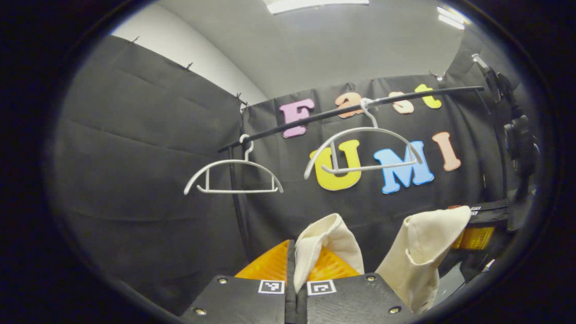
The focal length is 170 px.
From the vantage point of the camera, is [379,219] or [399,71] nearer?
[379,219]

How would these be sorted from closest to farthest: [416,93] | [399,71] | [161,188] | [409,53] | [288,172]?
1. [416,93]
2. [161,188]
3. [288,172]
4. [409,53]
5. [399,71]

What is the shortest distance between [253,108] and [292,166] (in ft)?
2.649

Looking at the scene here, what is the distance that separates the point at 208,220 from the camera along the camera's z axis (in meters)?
0.783

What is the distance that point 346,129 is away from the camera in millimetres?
1035

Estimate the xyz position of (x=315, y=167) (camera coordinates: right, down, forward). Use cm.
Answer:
(16.5, 3.9, 97.9)

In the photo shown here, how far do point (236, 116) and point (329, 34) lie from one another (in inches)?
73.21

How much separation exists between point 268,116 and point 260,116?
3.21 inches

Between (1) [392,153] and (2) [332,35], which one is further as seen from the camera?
(2) [332,35]

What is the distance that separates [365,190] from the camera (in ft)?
2.724

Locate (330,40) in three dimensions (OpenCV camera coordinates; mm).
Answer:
(583, -1975, 1659)

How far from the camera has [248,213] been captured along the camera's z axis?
1.023 m

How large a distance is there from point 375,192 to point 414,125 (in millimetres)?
600

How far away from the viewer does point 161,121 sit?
661mm

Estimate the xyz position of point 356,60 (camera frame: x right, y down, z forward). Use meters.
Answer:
(1.078, -1.845, 1.967)

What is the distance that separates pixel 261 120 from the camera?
4.423 ft

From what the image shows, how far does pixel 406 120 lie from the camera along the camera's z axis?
0.872 m

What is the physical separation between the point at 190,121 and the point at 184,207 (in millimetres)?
591

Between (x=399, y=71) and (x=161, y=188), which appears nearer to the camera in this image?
(x=161, y=188)

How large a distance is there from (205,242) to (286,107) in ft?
4.169

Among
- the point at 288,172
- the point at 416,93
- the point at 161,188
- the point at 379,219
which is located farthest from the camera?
the point at 288,172

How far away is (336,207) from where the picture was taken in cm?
85.7

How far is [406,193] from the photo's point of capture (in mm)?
728
